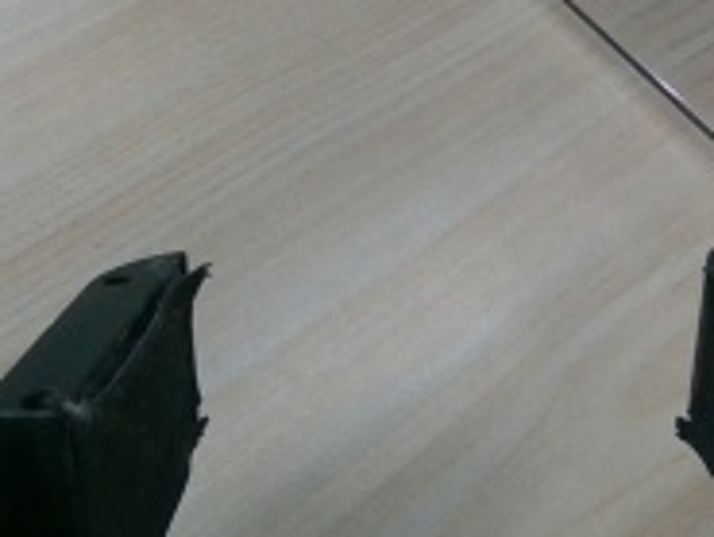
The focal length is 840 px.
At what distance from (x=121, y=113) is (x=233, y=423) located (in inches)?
2.62

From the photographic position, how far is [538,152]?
161mm

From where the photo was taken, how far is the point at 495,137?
162 millimetres

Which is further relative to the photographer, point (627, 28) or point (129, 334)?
point (627, 28)

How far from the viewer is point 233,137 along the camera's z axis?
0.525 ft

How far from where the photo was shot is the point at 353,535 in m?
0.12

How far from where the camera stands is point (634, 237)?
0.15 metres

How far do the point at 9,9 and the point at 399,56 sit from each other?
81 mm

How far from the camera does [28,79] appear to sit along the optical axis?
16.5 cm

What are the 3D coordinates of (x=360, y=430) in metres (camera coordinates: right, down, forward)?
(0.001, 0.025, 0.133)

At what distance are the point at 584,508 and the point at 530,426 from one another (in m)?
0.01

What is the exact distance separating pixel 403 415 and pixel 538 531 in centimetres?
2.7

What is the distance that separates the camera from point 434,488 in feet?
0.42

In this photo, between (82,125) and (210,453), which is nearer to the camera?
(210,453)

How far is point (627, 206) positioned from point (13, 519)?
0.12m

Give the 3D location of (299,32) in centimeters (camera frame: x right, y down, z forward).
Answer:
(-1.2, -4.9, 17.4)

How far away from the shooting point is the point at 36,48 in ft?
0.56

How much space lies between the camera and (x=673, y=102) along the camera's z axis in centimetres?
16.9

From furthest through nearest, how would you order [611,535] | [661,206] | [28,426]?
[661,206] → [611,535] → [28,426]

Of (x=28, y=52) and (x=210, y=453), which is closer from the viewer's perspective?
(x=210, y=453)

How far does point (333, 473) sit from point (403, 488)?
1.1 centimetres

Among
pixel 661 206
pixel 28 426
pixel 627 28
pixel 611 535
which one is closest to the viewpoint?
pixel 28 426

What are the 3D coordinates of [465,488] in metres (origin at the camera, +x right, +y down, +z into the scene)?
(0.017, 0.034, 0.129)
